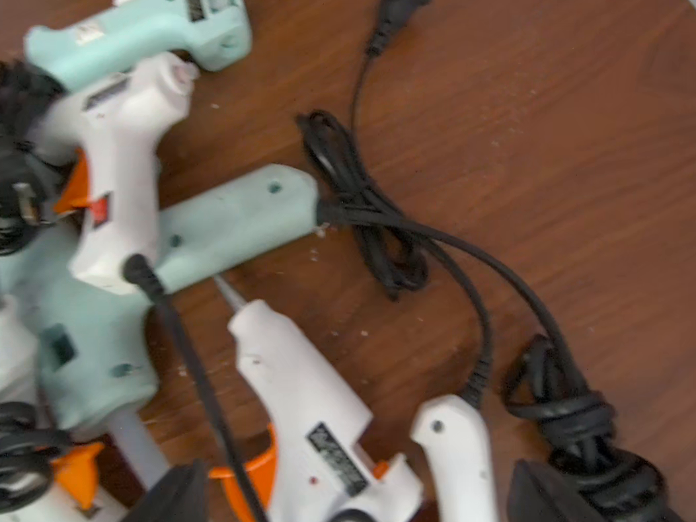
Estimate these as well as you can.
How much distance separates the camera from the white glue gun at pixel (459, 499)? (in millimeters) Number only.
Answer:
180
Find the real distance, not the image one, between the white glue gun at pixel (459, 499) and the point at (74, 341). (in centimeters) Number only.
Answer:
17.2
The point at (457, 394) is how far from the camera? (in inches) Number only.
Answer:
7.8
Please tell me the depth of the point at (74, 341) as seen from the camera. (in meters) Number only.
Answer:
0.193
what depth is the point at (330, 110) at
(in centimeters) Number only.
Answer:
25.0
